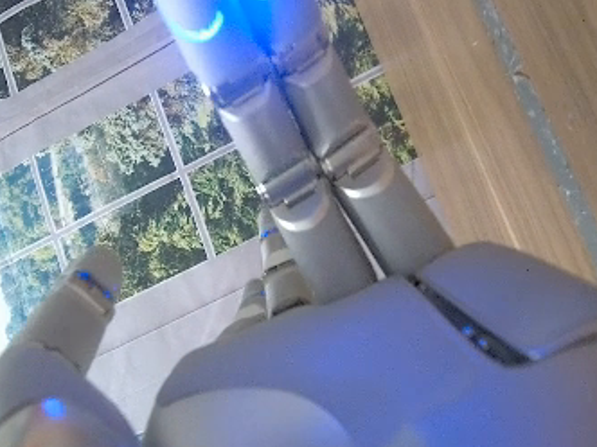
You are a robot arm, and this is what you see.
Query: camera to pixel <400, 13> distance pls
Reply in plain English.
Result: The depth is 38 cm.
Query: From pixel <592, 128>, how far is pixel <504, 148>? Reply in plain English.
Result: Roughly 9 cm.
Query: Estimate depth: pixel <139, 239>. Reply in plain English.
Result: I'd estimate 52 cm.
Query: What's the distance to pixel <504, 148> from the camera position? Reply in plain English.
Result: About 28 cm from the camera.
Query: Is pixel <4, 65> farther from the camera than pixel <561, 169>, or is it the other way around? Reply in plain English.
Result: Pixel <4, 65> sits farther back.
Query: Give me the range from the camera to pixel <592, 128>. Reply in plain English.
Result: It's 19 cm away.
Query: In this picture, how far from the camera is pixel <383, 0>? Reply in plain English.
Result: It's roughly 41 cm from the lens.
